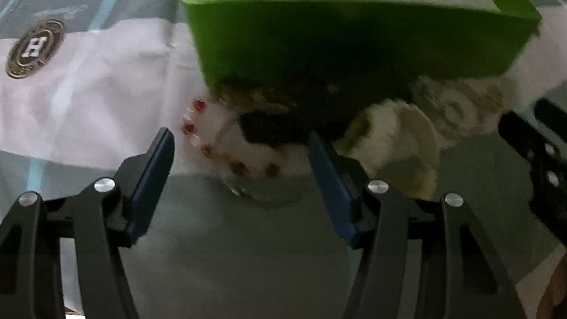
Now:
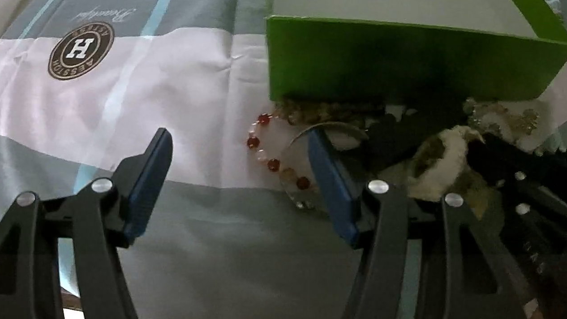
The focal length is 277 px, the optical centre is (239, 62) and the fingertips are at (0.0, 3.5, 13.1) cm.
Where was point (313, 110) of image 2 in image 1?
[243, 93]
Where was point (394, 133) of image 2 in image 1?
[324, 112]
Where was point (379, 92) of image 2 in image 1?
[320, 72]
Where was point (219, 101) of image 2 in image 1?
[157, 89]
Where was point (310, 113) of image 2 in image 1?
[240, 95]
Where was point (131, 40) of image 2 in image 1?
[79, 36]
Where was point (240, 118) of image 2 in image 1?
[177, 105]
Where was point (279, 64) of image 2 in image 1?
[209, 49]
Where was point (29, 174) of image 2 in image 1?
out of view
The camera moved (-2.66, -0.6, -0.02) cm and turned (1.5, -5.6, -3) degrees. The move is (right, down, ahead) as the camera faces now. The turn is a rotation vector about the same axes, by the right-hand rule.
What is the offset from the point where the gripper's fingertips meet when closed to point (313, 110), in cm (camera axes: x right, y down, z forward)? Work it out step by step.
Same point in image 1: (243, 93)
Lens distortion: small
Corrected for the turn = (243, 93) rotated by (-1.5, 5.6, 3) degrees = (268, 101)
Shift in x = 268 - 313 = -45 px
Pixels from centre = 268 - 239 = 29 px
Depth = (focal length * move right - pixels from centre * move ahead) / shift = (277 * (-2.66) - 29 * (-0.02)) / (-45) = (-736.82 - (-0.58)) / (-45) = -736.24 / (-45) = 16.4 cm
Right of the camera ~ 4.6 cm
Down from the camera ~ 3.0 cm
From the fingertips = (right, down, depth) - fingertips = (4.6, 3.0, 16.4) - (0.0, 3.5, 13.1) = (4.6, -0.5, 3.3) cm
Is that point where the fingertips would close? no
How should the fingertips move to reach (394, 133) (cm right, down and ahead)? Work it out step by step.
Same point in image 1: (324, 112)
Lens distortion: too large to triangulate
Depth ~ 13.8 cm
Right of the camera ~ 9.0 cm
Down from the camera ~ 4.2 cm
From the fingertips = (right, down, depth) - fingertips = (9.0, 4.2, 13.8) - (0.0, 3.5, 13.1) = (9.0, 0.7, 0.7) cm
Is that point where the fingertips would close? no
